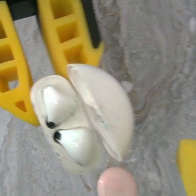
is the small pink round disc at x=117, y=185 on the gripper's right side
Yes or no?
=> Yes.
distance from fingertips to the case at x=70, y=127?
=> 1.2 centimetres.
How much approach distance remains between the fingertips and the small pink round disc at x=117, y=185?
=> 10.6 centimetres.
